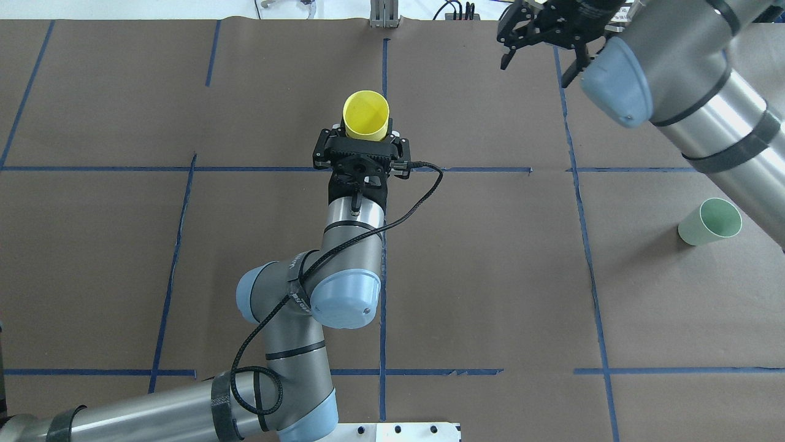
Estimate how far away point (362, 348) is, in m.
0.768
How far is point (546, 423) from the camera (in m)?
0.733
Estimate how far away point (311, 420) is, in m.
0.505
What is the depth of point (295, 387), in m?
0.509
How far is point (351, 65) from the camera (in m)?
0.989
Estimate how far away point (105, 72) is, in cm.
97.6
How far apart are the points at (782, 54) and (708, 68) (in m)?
0.964
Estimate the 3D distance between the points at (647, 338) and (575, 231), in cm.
23.1
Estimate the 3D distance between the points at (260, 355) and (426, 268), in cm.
34.3
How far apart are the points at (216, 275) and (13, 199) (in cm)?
45.1
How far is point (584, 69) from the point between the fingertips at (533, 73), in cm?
6.6
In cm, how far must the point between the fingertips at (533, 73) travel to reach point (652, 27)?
24.6
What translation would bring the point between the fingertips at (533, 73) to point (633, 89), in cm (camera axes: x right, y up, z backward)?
1.1, -9.3, 23.0
